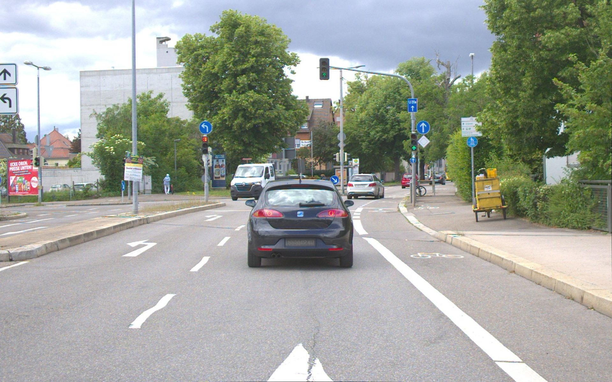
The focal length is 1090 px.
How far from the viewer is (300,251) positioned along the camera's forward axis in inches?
656

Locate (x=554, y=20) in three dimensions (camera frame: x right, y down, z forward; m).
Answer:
(6.23, -4.13, 27.19)

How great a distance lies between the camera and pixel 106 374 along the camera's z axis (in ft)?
27.5

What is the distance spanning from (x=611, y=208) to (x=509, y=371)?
15.5 m

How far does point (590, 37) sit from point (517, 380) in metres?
19.9

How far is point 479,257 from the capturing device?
20.7 m

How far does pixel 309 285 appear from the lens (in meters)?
15.5

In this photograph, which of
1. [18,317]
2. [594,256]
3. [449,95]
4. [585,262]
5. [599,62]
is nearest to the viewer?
[18,317]

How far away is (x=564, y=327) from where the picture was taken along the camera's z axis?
37.3 feet

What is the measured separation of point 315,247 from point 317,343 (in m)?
6.67

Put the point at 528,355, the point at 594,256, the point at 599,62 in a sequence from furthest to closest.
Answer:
the point at 599,62
the point at 594,256
the point at 528,355

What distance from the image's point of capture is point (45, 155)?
212 ft

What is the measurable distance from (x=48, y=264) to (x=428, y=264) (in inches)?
260

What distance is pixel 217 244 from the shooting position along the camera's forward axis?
24.3 meters

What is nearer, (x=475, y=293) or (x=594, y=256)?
(x=475, y=293)

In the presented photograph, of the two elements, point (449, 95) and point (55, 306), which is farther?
point (449, 95)

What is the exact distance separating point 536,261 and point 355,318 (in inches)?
252

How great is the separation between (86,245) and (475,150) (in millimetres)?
23846

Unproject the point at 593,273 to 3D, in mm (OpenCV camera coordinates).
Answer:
(4106, 1217, 15466)

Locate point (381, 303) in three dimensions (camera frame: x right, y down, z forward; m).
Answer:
(0.94, 1.41, 13.30)

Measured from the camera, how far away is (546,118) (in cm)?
2732

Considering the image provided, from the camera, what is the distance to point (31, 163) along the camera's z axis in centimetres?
7970

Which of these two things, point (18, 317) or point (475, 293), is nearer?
point (18, 317)
